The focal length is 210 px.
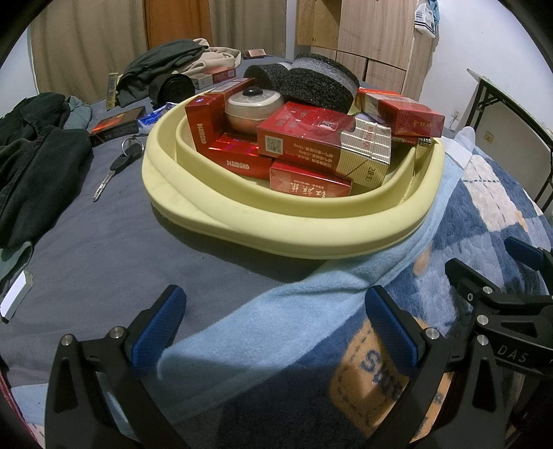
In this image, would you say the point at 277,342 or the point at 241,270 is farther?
the point at 241,270

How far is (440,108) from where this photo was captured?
1257mm

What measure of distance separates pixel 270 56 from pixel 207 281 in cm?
65.8

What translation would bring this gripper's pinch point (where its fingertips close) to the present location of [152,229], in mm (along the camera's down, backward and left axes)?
(-33, -1, 83)

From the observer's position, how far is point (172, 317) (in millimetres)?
87

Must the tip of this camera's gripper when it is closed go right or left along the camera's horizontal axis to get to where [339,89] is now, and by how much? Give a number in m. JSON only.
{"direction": "right", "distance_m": 0.053}

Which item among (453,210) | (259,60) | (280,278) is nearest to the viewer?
(280,278)

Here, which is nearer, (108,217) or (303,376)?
(303,376)

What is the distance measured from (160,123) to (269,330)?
180 mm

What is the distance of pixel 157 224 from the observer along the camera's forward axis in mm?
134

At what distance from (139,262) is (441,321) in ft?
0.624

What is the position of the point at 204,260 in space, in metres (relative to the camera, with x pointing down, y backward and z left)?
(0.019, -0.118, 0.040)

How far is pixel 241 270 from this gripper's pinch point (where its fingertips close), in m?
0.026

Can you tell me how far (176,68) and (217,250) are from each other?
43.4 cm

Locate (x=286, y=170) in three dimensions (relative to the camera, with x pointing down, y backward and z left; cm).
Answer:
(-3.7, -13.5, -0.8)

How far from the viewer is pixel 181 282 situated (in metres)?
0.110

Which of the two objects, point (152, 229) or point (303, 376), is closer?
point (303, 376)

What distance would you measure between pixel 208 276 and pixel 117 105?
0.483m

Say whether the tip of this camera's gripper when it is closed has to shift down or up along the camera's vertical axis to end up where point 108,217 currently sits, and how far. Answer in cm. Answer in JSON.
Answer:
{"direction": "up", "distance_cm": 4.3}

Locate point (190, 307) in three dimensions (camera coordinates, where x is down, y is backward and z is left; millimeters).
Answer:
(42, -101, 43)

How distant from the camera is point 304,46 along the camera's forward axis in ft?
4.891

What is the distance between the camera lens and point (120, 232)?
129mm

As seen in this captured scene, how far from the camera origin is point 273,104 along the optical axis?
14.3 cm

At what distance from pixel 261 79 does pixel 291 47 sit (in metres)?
2.035

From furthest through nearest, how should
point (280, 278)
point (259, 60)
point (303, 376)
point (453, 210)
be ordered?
1. point (259, 60)
2. point (453, 210)
3. point (280, 278)
4. point (303, 376)

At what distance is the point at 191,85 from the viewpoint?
0.268m

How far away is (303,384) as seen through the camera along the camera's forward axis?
7.8 centimetres
